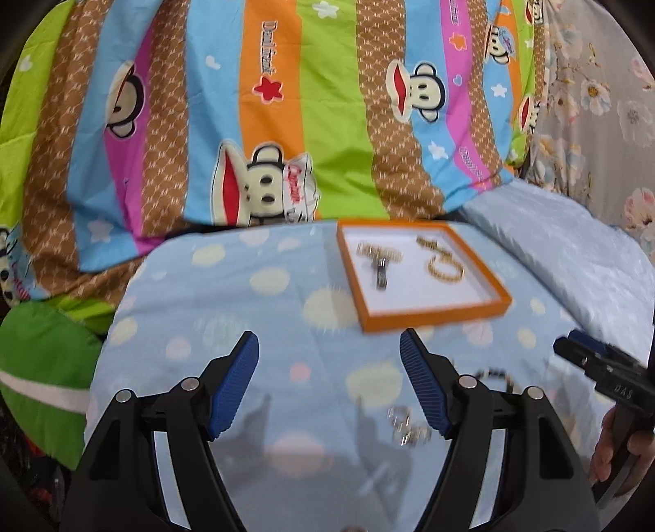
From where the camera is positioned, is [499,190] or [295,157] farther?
[499,190]

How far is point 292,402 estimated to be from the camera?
189mm

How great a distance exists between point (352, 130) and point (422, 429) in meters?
0.53

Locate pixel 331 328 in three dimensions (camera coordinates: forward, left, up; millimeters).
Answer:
(257, -5, -66)

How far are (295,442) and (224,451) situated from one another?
0.191ft

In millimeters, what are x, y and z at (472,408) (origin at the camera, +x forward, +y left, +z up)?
(56, -43, -42)

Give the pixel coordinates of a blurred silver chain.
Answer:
(407, 427)

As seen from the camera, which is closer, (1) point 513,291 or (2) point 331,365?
(2) point 331,365

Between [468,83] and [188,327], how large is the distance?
3.085ft

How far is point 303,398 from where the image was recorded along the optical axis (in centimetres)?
19.4

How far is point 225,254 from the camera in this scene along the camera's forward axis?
1.131ft

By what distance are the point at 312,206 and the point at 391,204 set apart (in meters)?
0.18

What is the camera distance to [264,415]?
17.7 centimetres

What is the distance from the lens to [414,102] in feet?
1.74

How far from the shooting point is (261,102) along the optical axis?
412 millimetres

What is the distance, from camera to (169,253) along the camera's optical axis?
339 mm

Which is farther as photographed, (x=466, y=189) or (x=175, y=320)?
(x=466, y=189)

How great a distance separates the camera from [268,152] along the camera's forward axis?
1.457 feet
